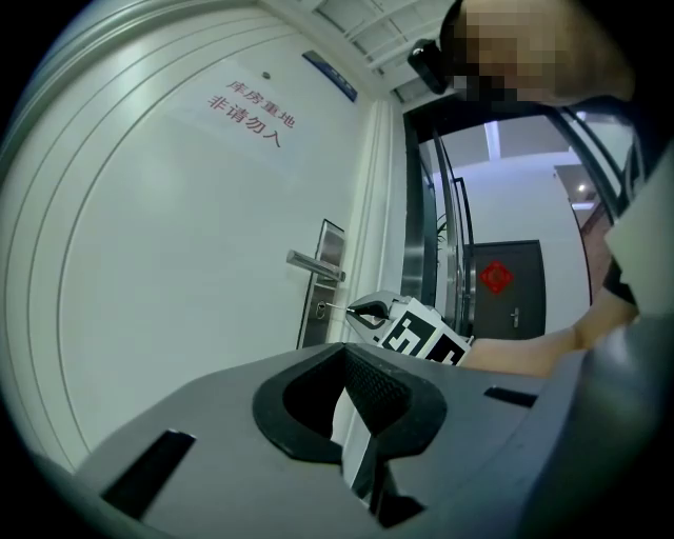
Q1. What's the distance from my viewpoint to point (411, 350)? Reply in plain English.
A1. The estimated depth of point (411, 350) from the camera is 5.3 inches.

Q2. Tell me if point (477, 223) is farther away than point (220, 260).
A2. Yes

Q3. Which is nearer in depth, point (360, 160) or point (404, 324)? Reply in plain English.
A3. Between point (404, 324) and point (360, 160), the nearer to the camera turns out to be point (404, 324).

Q4. Tell me which of point (395, 140) and point (475, 208) sits nearer to the lens. Reply in plain English.
A4. Of point (395, 140) and point (475, 208), the one in front from the camera's view is point (395, 140).

